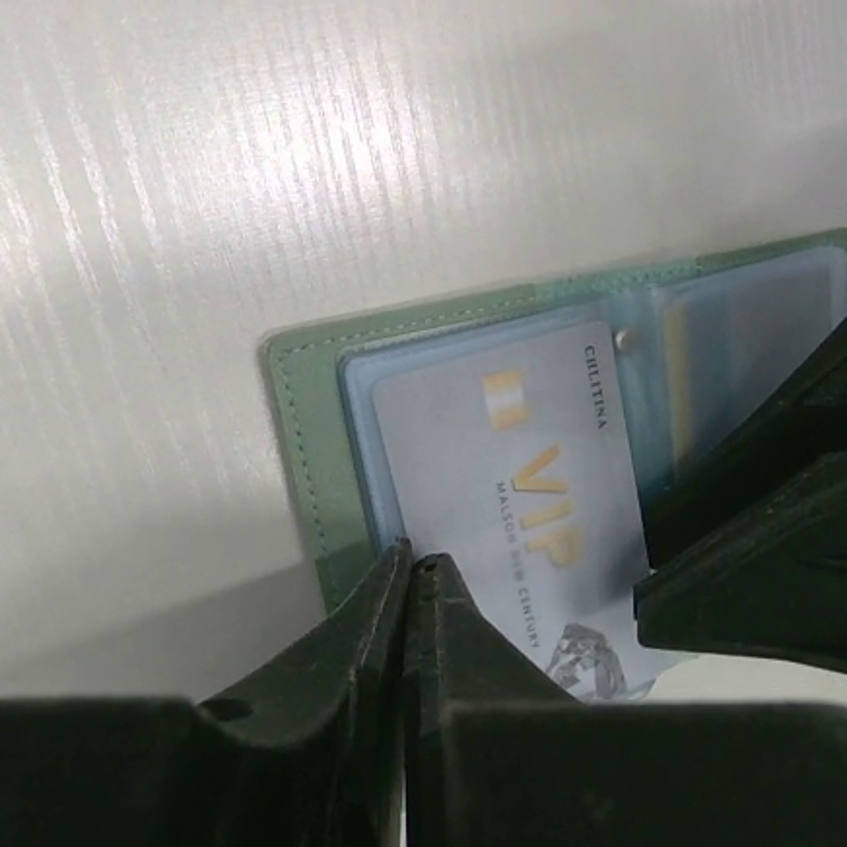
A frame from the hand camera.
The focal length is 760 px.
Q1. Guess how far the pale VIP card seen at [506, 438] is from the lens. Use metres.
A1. 0.156 m.

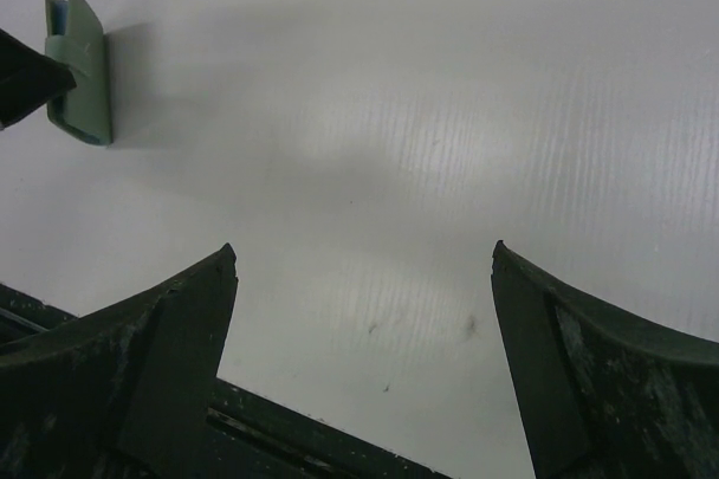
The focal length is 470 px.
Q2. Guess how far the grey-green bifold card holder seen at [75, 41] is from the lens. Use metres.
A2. 0.352 m.

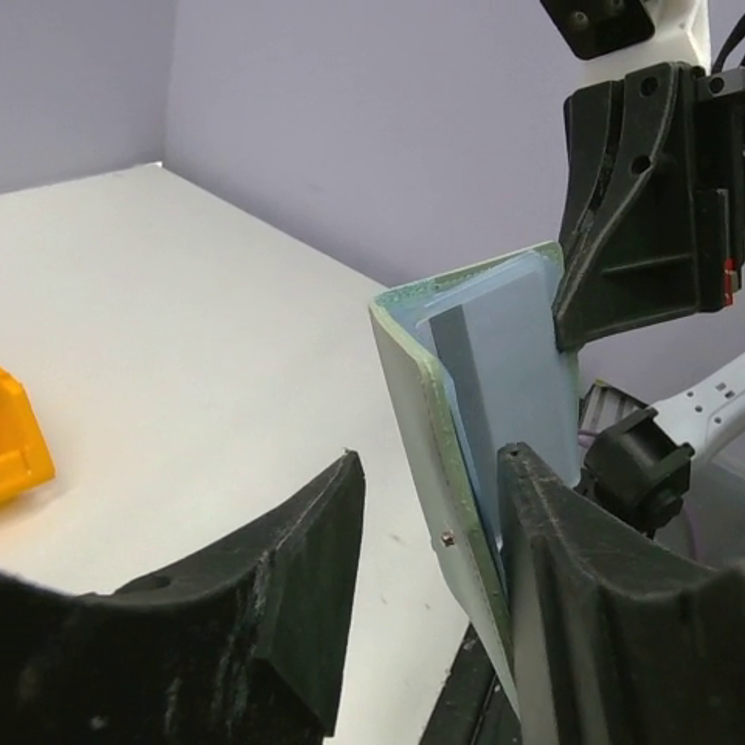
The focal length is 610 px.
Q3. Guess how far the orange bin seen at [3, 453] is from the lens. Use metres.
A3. 0.430 m.

